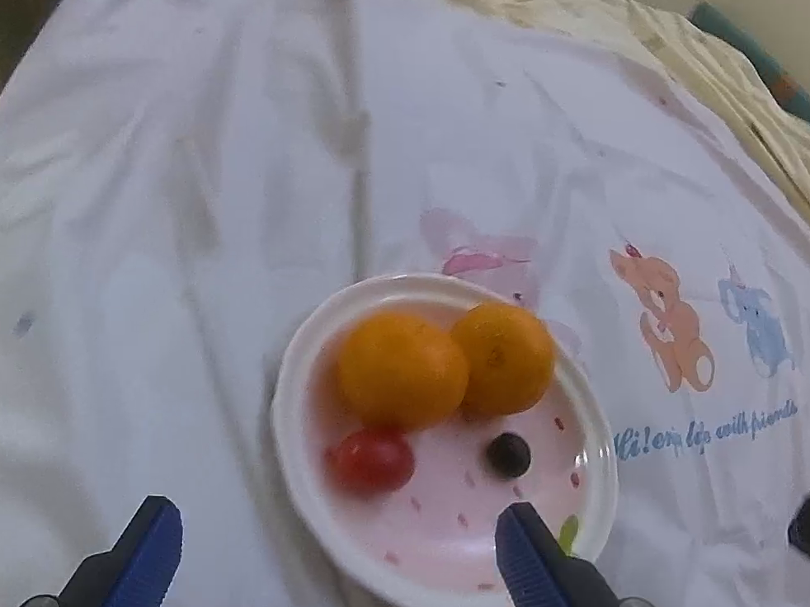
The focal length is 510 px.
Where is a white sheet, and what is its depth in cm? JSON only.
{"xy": [240, 126], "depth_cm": 32.8}
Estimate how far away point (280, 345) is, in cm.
25.9
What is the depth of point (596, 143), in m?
0.45
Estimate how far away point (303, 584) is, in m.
0.21
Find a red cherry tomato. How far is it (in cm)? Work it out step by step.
Location: (373, 462)
Endpoints: (329, 466), (412, 454)
Apparent span = sqrt((412 - 329)**2 + (466 - 454)**2) = 84 px
Physical span ~ 4.0 cm
Depth = focal length * physical span / apparent span = 510 * 4.0 / 84 = 24.3 cm
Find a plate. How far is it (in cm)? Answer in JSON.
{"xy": [418, 547], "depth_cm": 23.5}
